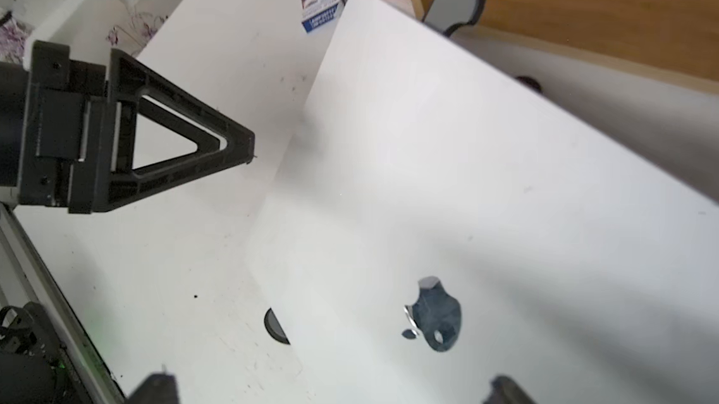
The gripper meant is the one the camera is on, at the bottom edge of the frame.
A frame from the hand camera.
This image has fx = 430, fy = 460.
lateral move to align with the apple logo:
5.8 cm right.
